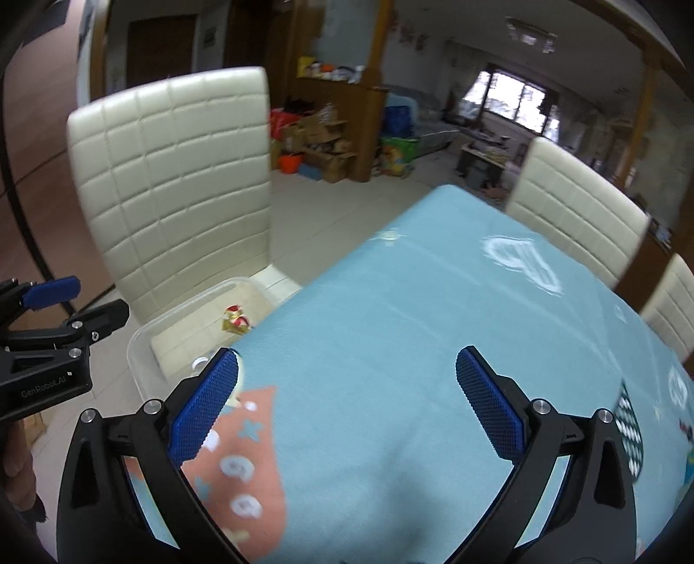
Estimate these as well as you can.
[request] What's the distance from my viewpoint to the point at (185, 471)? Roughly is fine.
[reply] It's 121 millimeters away.
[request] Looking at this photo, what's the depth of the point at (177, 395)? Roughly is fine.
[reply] Somewhere near 70 millimeters.
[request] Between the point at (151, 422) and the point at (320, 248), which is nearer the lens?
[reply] It looks like the point at (151, 422) is nearer.
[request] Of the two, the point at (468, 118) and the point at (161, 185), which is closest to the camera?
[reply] The point at (161, 185) is nearer the lens.
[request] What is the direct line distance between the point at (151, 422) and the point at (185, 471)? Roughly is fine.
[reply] It comes to 123 millimeters.
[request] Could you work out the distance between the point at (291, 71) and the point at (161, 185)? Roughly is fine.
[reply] It's about 2302 millimeters.
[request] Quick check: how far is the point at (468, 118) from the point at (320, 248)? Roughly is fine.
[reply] Looks like 5088 millimeters.
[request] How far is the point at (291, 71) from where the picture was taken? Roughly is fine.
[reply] It's about 1868 millimeters away.
